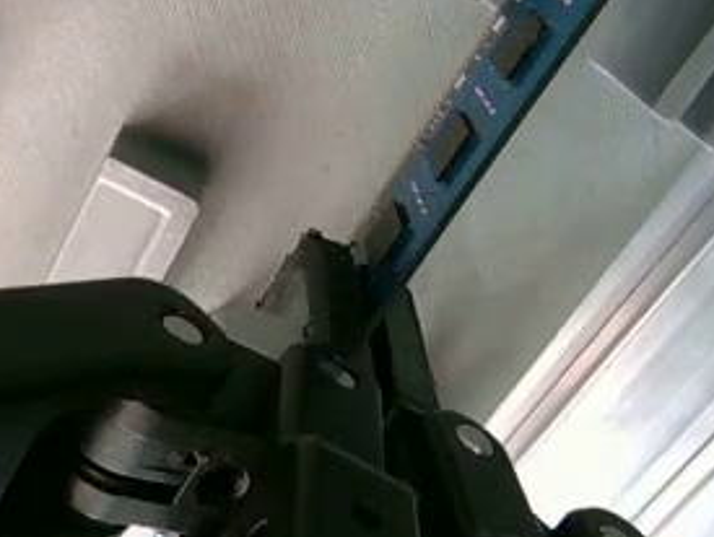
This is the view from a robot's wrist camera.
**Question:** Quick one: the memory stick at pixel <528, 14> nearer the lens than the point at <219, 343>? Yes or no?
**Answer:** no

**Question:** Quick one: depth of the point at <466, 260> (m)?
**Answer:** 0.193

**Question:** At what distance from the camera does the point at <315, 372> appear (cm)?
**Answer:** 12.0

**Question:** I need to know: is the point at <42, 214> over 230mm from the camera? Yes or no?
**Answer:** no

